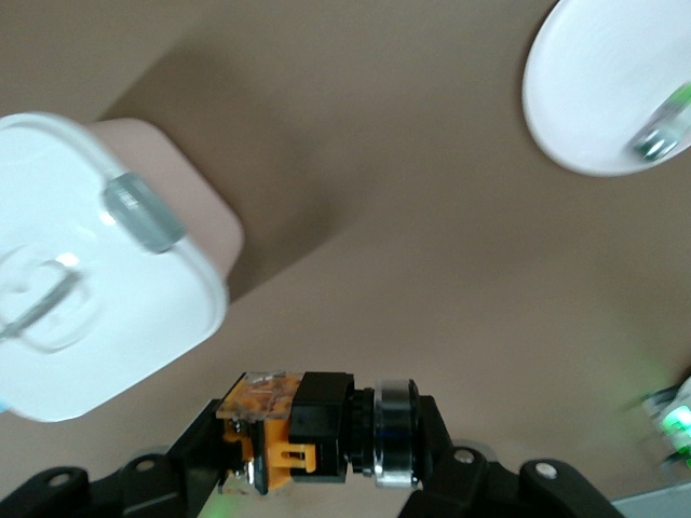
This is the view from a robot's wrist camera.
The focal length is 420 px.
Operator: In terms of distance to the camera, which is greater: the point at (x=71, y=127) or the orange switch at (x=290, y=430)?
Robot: the point at (x=71, y=127)
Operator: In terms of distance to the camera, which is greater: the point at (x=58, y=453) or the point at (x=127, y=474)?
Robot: the point at (x=58, y=453)
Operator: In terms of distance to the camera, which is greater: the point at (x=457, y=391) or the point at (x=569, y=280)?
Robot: the point at (x=457, y=391)
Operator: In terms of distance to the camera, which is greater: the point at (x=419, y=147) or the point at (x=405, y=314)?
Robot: the point at (x=405, y=314)
